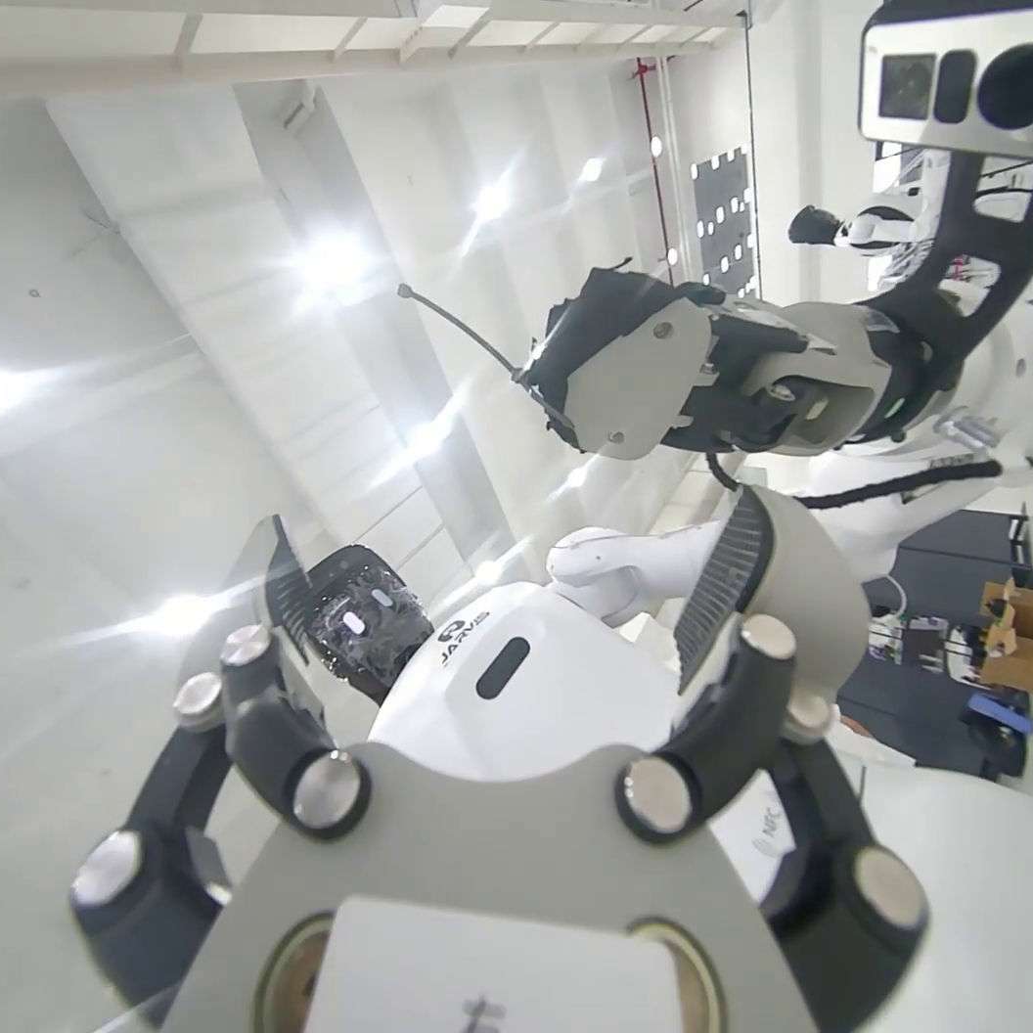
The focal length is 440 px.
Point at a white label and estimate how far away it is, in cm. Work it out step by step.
Location: (398, 966)
Endpoints: (323, 965), (673, 965)
Apparent span = 673 - 323 = 350 px
Real span ≈ 3.9 cm
Depth = focal length · real span / apparent span = 440 · 3.9 / 350 = 4.9 cm
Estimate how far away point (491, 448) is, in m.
4.173
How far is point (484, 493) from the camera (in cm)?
426.4
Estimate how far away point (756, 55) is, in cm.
484.8
